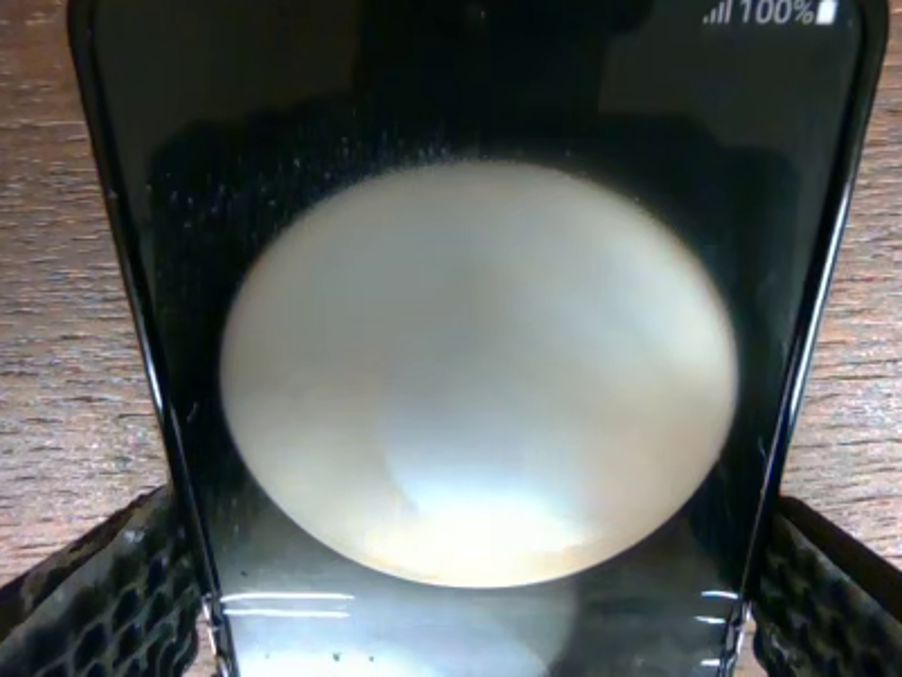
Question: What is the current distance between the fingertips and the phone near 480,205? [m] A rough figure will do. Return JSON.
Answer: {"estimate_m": 0.05}

